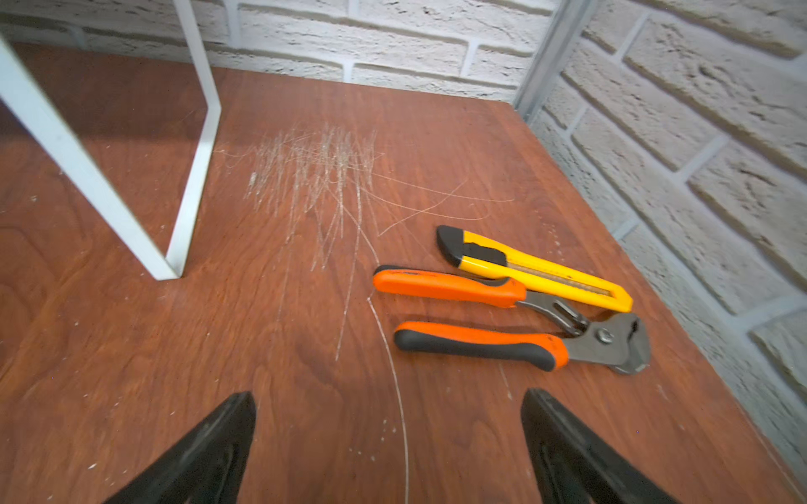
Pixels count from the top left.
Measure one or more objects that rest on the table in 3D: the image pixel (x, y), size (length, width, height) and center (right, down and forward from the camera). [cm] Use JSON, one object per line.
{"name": "orange pliers", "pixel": [620, 342], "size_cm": [20.8, 5.1, 2.3], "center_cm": [8.2, 4.7, 19.6]}

